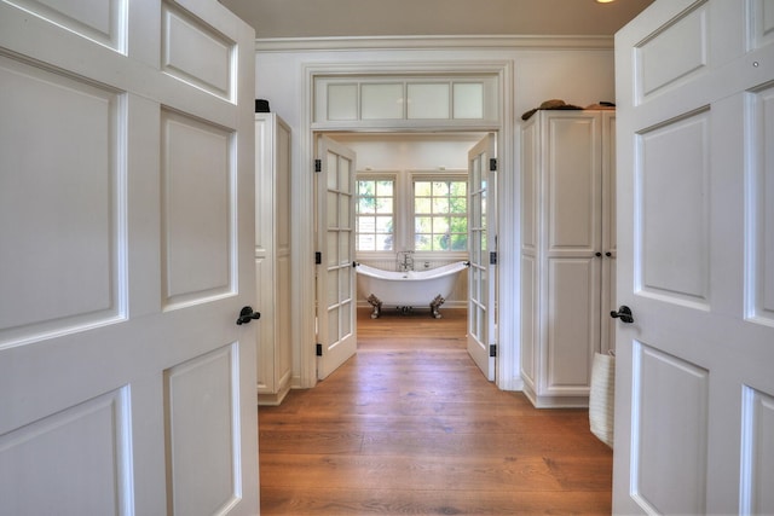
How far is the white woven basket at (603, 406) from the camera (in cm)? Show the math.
Edges: (604, 353), (601, 442)
True span ≈ 37.0 cm
Span in pixels = √((604 - 601)² + (442 - 353)²) = 89 px
Focal length ≈ 370 px
Depth = focal length × true span / span in pixels = 370 × 37.0 / 89 = 153.8 cm
